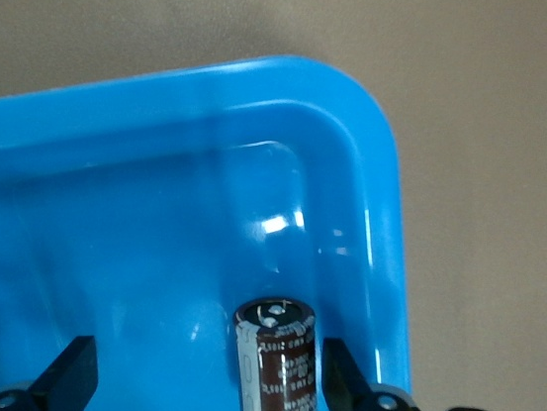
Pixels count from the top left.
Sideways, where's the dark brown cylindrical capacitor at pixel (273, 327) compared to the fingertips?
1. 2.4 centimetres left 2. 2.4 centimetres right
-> 2
